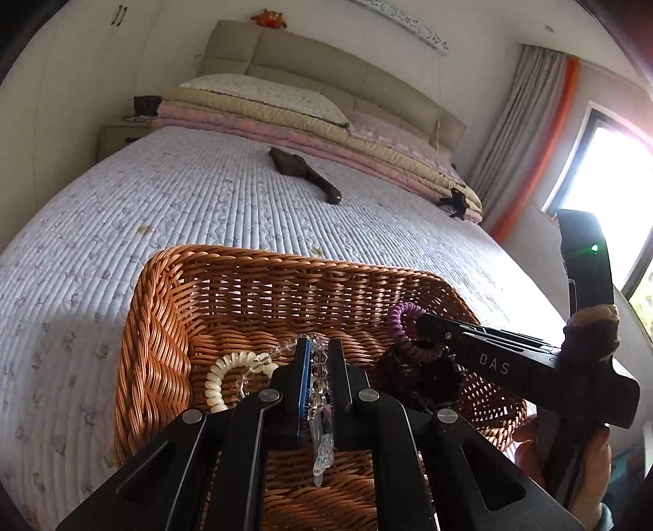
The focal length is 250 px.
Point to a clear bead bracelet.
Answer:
(316, 392)

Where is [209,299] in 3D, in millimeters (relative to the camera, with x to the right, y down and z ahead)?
(-81, 14, 170)

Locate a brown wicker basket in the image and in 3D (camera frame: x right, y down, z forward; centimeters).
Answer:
(163, 326), at (-8.9, 2.6, 12.0)

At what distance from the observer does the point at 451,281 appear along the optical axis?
445mm

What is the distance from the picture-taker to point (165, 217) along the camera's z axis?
0.268 m

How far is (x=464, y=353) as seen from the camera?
0.119 metres

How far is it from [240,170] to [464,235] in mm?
846

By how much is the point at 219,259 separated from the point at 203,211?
191 millimetres

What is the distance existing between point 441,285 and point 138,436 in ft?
0.928

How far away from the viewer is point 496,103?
4.693 ft

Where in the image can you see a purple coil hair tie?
[398,328]

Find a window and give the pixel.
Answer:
(612, 184)

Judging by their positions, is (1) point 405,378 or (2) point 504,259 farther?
(2) point 504,259

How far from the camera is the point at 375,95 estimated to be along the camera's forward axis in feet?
4.093

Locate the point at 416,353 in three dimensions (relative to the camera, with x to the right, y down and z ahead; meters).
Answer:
(0.070, 0.055, 0.171)

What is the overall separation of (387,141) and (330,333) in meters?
1.047

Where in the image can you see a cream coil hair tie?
[222,375]

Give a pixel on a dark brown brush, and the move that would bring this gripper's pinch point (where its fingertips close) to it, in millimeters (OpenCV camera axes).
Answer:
[306, 172], offset (-36, -302, 457)

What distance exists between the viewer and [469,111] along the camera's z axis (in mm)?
1491

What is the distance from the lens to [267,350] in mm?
178

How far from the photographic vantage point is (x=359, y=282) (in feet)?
0.708

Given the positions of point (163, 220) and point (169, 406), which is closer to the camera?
point (169, 406)

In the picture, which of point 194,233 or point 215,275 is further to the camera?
point 194,233
